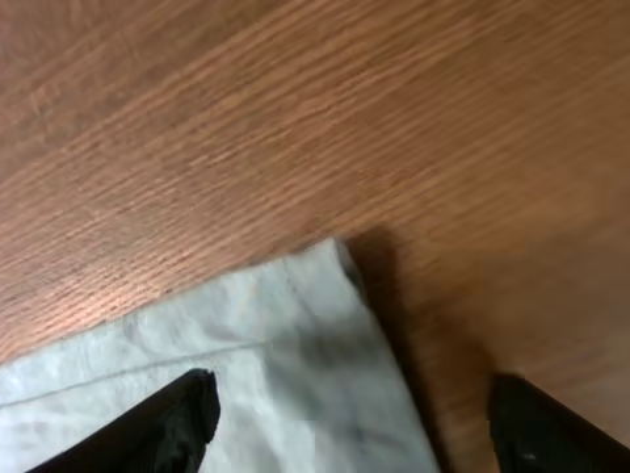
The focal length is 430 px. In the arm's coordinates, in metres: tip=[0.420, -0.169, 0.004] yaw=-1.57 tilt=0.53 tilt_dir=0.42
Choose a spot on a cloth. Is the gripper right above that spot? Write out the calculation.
Cloth: at (267, 334)
Where the gripper would land: (363, 377)
Offset right in the image ~ -0.026 m
Offset up in the image ~ 0.009 m
Image right, in the arm's axes = (cos(yaw), sin(yaw)) = (cos(-1.57), sin(-1.57)) = (0.001, -1.000)
Image up, in the arm's axes = (-sin(yaw), cos(yaw)) = (1.000, 0.001)
Move = offset right * image right + offset up * image up = -0.026 * (0.001, -1.000) + 0.009 * (1.000, 0.001) = (0.009, 0.026) m
New position = tip + move = (0.420, -0.169) + (0.009, 0.026) = (0.429, -0.143) m
Distance to move = sqrt(0.009**2 + 0.026**2) = 0.028 m
Lined up (within 0.02 m)? 0.028 >= 0.02, so no
